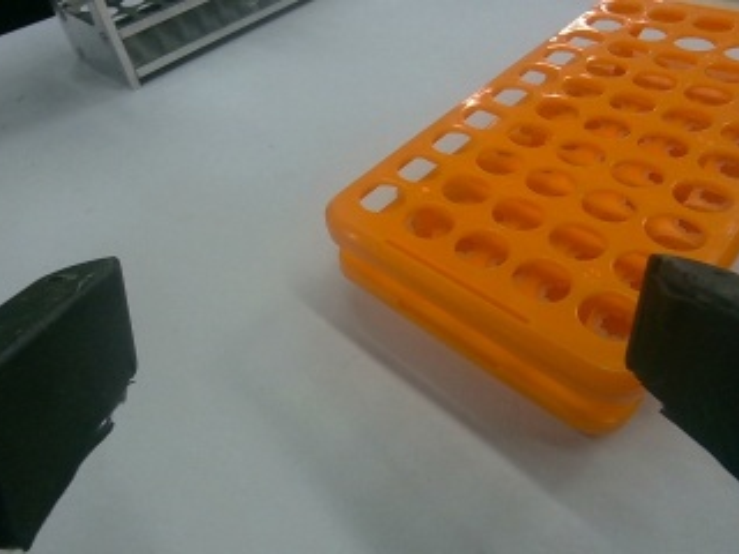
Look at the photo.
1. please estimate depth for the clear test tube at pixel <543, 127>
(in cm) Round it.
I can't tell, because I don't see any clear test tube.
